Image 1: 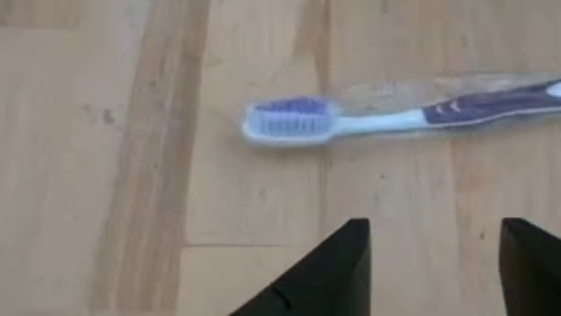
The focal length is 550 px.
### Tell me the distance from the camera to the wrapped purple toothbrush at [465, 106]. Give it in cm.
20.0 centimetres

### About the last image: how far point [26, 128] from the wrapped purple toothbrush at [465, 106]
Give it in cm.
15.6 centimetres

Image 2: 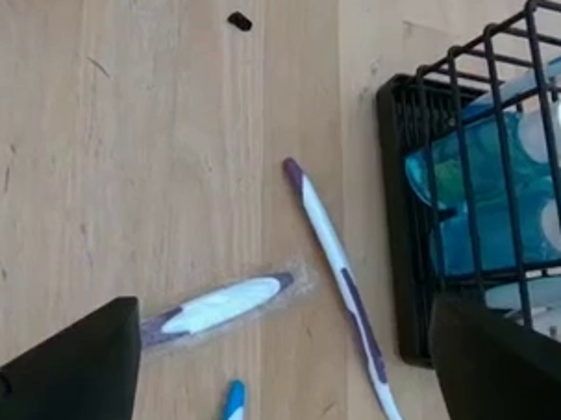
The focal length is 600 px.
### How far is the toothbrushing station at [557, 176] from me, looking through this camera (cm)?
24.1 centimetres

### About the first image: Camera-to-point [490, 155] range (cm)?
19.7 centimetres

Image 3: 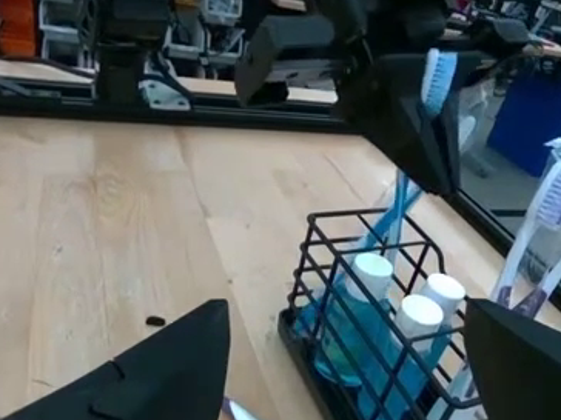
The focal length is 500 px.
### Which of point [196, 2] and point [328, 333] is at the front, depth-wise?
point [328, 333]

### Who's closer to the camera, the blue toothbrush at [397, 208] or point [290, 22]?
point [290, 22]

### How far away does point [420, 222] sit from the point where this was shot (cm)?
54.1 centimetres

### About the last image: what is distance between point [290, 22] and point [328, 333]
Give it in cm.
17.8 centimetres

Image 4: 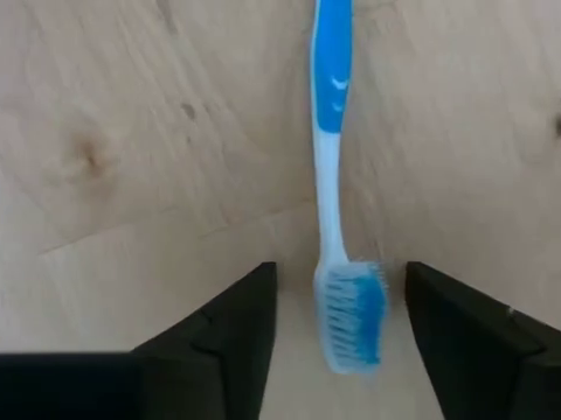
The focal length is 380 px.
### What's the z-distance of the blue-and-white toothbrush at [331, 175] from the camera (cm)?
9.3 centimetres

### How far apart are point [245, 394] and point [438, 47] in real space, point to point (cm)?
9.0 centimetres

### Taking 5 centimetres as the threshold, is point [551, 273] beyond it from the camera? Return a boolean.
true

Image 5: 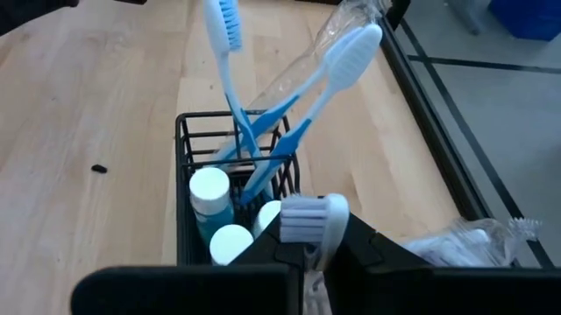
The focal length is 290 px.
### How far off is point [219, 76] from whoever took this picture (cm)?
30.7 centimetres

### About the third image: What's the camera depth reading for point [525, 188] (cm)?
286.5 centimetres

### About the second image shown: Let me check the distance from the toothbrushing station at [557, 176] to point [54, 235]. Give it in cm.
20.1 centimetres

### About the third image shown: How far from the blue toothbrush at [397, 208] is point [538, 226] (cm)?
9.9 centimetres

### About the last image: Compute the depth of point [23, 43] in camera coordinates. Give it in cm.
28.8 centimetres

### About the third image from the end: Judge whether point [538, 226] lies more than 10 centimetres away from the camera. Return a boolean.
true

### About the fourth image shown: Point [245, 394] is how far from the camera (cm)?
7.1 centimetres

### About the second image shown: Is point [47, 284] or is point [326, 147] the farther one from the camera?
point [326, 147]

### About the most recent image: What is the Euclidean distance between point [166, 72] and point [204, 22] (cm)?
9.4 centimetres

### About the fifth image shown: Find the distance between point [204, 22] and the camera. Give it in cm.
34.7 centimetres

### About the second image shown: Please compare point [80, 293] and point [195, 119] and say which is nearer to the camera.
point [80, 293]

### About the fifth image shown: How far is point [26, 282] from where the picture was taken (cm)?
19.0 centimetres

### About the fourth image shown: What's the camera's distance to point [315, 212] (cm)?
10.0 centimetres

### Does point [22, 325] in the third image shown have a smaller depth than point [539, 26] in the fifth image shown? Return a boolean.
true

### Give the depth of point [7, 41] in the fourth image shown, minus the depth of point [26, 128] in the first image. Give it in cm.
-10.7 centimetres

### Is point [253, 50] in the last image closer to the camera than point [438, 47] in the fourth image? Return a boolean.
false

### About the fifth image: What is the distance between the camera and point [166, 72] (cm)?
29.9 centimetres

